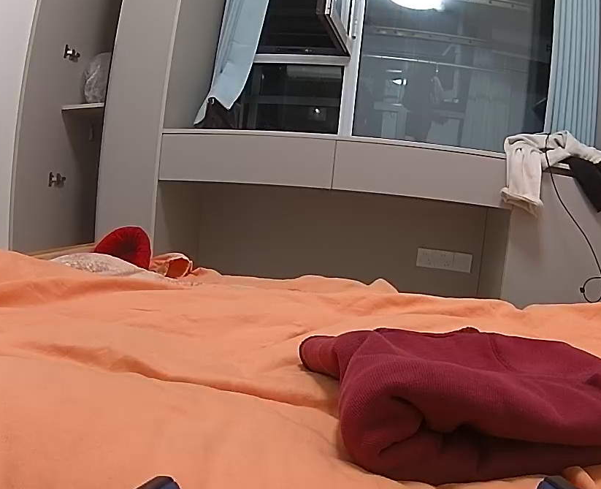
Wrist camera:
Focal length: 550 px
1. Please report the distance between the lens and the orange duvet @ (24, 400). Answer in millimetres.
281 millimetres.
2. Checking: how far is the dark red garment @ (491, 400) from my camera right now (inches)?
10.8 inches.
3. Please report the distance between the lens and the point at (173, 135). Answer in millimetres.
2114 millimetres.
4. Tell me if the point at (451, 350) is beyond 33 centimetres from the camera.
Yes.
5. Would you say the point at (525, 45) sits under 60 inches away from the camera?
No.
